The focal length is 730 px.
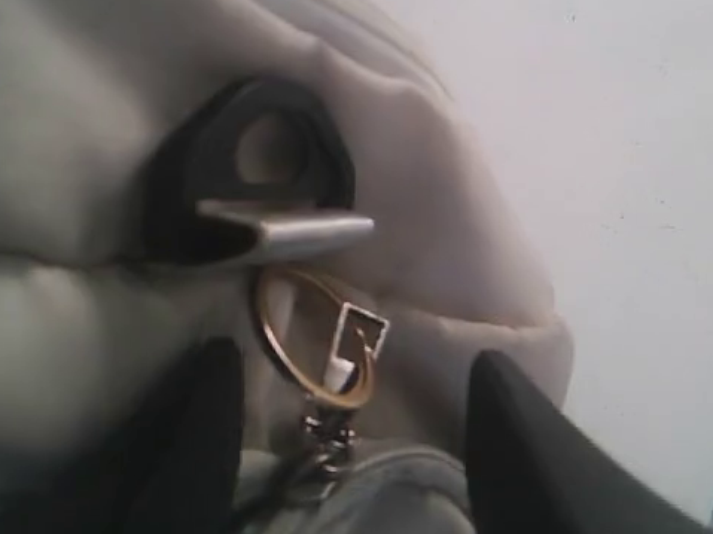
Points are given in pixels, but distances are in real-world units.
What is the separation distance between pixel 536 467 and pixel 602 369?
368 mm

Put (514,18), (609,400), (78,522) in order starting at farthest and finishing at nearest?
1. (609,400)
2. (514,18)
3. (78,522)

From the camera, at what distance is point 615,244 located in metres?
0.44

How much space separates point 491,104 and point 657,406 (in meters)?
0.23

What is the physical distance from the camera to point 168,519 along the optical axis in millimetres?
78

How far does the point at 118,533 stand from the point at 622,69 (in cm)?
44.4

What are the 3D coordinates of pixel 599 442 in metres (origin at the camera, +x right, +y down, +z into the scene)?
(0.138, 0.099, 0.430)

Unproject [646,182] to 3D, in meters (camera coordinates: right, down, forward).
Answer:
(0.184, -0.054, 0.462)

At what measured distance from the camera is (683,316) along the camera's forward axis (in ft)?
1.61

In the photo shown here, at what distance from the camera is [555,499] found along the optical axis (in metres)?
0.08

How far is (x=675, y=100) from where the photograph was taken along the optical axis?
0.48 m

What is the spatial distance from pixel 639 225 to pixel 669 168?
0.05 metres

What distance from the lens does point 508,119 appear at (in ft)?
1.24

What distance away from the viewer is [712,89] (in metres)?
0.52

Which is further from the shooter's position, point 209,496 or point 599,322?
point 599,322

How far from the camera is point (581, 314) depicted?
0.42 meters

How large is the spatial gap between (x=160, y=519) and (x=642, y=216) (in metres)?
0.43

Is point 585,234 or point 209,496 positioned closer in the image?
point 209,496

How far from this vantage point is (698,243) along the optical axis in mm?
504

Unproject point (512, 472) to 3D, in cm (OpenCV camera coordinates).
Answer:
(1.9, 2.5, 9.4)

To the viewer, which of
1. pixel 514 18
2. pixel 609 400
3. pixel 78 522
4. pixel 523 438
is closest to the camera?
pixel 78 522

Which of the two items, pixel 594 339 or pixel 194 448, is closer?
pixel 194 448

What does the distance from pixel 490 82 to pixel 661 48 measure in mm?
176
